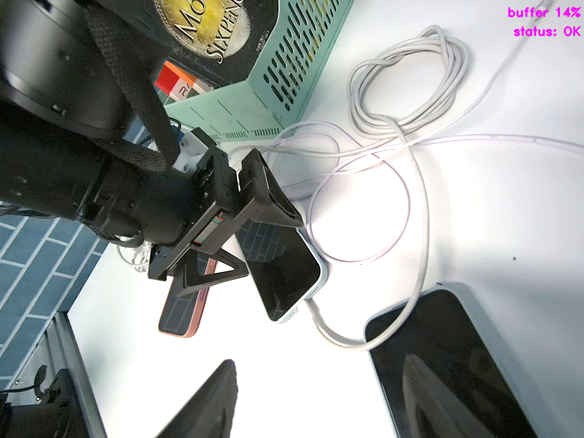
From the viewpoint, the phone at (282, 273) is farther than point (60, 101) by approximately 0.125 m.
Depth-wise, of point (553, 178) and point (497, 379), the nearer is point (497, 379).
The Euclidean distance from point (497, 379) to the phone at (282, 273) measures 0.179 m.
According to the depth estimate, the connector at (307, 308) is 0.221 m from the camera.
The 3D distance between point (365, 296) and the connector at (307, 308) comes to 0.055 m.
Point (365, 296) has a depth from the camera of 0.197 m.
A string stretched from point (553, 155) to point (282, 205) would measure 0.203 m.
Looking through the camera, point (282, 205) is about 0.215 m away.
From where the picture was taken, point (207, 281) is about 0.244 m away.
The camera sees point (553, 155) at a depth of 0.160 m.
